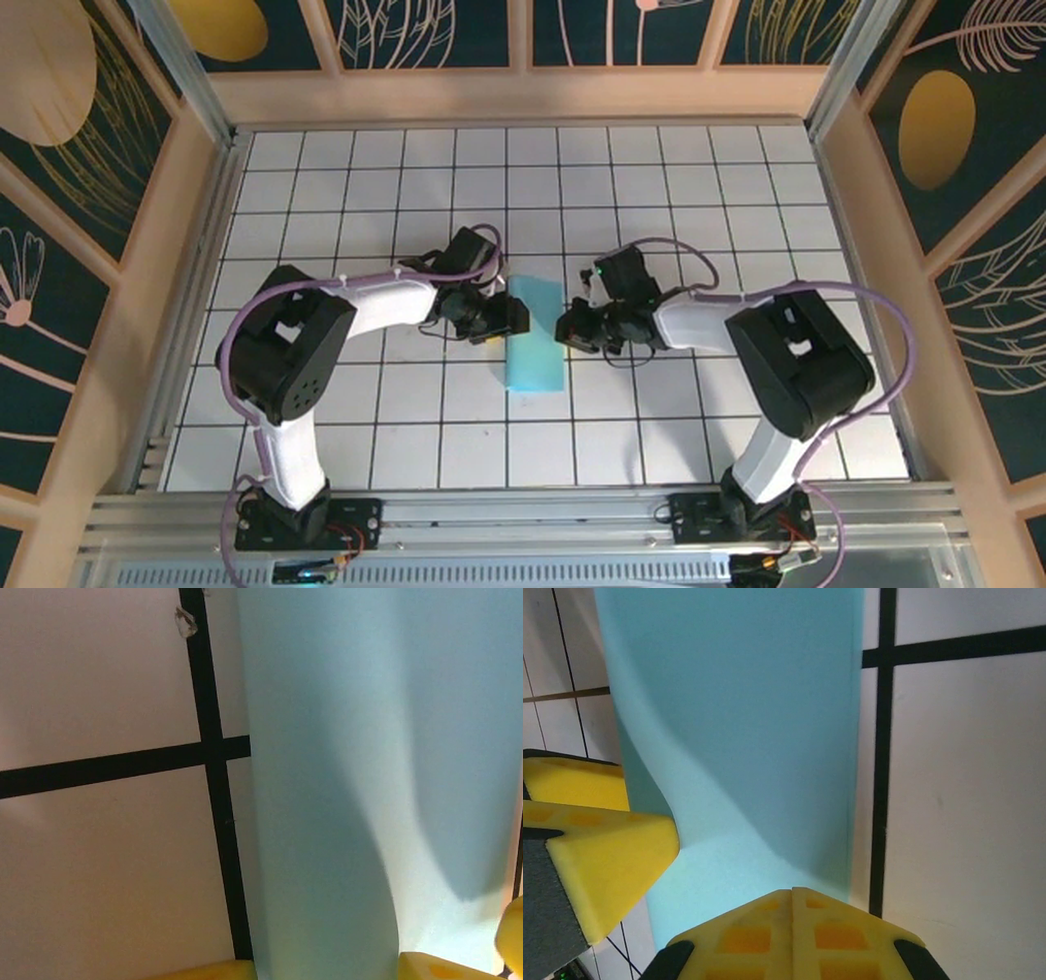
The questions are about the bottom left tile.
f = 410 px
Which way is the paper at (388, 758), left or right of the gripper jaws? Right.
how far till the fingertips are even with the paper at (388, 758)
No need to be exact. About 2 cm.
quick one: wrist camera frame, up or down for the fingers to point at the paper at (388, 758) Up.
